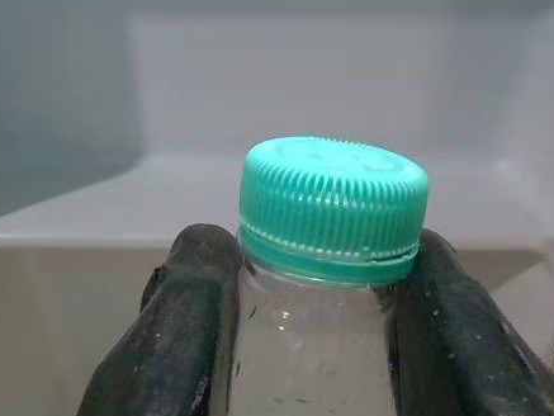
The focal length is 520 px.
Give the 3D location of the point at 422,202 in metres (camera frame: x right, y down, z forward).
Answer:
(0.023, -0.001, 0.080)

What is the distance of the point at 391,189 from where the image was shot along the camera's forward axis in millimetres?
74

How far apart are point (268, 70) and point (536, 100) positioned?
5.25 inches

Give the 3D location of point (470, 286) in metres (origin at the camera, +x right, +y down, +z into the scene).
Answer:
(0.028, 0.011, 0.074)

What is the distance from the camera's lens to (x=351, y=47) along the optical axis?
0.252 meters

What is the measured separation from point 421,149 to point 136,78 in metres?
0.156

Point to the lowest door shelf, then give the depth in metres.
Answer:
(165,212), 0.252 metres

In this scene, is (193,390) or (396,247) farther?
(396,247)

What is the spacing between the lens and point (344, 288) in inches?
3.08

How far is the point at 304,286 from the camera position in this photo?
0.257 feet

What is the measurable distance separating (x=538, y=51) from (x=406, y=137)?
7.3 cm

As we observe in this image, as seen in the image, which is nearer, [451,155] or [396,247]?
[396,247]

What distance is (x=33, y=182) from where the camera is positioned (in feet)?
0.886

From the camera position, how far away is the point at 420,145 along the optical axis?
28.1 cm

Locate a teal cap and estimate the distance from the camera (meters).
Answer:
[334, 207], 0.072 meters

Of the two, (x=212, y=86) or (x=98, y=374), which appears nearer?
(x=98, y=374)

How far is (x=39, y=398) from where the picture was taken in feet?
1.143

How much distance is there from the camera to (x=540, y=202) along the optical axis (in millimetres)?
252

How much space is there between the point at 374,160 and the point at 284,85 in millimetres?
187
